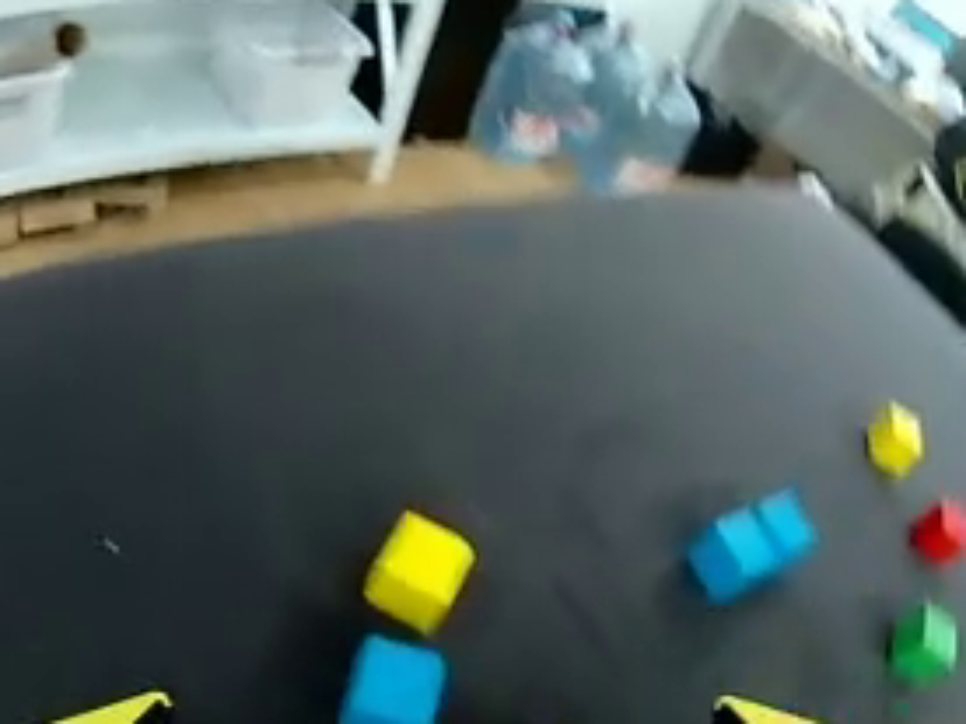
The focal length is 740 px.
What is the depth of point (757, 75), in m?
2.75
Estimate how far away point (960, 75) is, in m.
1.91
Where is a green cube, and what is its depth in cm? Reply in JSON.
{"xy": [922, 652], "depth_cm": 34.3}
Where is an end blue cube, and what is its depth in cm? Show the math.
Pixel: (393, 687)
Edges: (347, 682), (439, 705)
Size in pixels = sqrt((439 - 347)^2 + (705 - 682)^2) = 95 px
Actual size ≈ 3.4 cm
Distance from the camera = focal length * actual size / size in pixels = 740 * 3.4 / 95 = 26.5 cm
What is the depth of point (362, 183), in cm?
183.8
